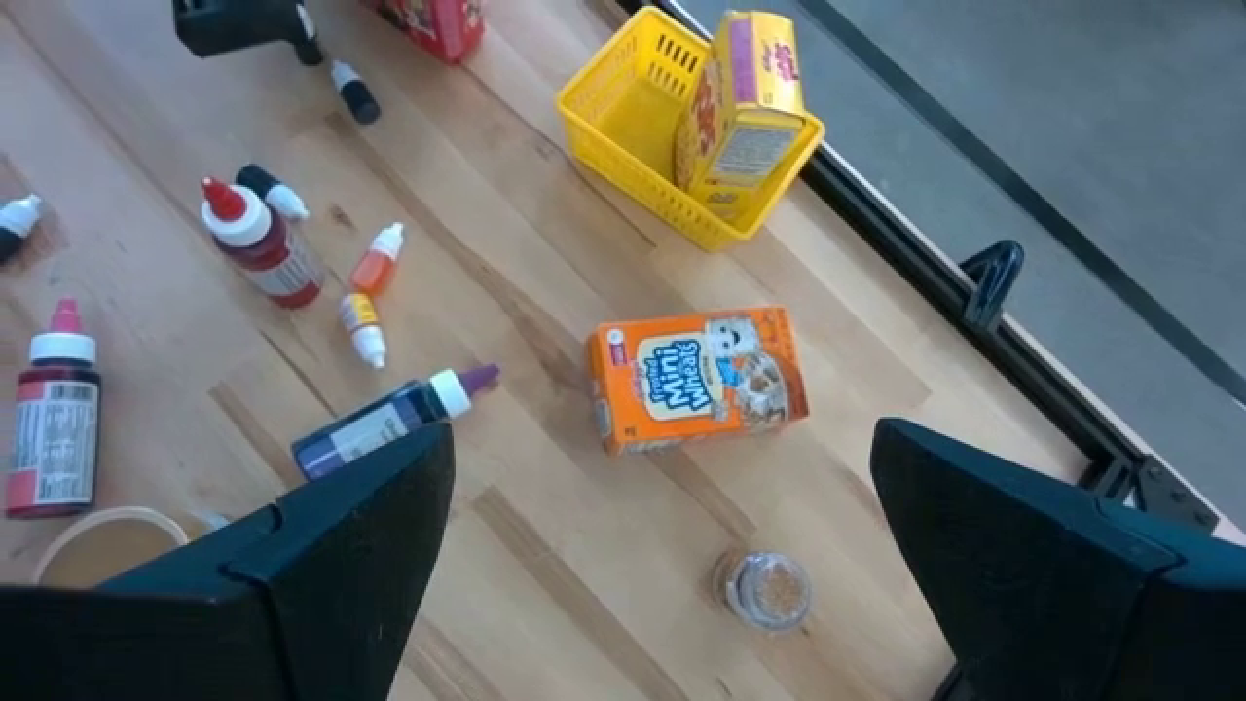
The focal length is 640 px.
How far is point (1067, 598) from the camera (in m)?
0.068
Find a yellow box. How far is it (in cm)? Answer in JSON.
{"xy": [742, 125], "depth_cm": 34.3}
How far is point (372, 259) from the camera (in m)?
0.394
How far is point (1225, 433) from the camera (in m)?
1.474
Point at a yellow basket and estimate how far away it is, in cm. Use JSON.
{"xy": [625, 100], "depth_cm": 46.8}
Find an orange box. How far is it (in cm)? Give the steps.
Position in the image: (697, 380)
Edges: (595, 392), (797, 365)
Apparent size = sqrt((797 - 595)^2 + (392 - 365)^2) = 204 px
True size ≈ 12.4 cm
Depth = focal length * true size / apparent size = 640 * 12.4 / 204 = 38.9 cm
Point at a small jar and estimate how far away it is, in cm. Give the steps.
Position in the image: (764, 590)
Edges: (763, 553), (763, 629)
Apparent size = 629 - 553 = 76 px
True size ≈ 3.9 cm
Depth = focal length * true size / apparent size = 640 * 3.9 / 76 = 32.8 cm
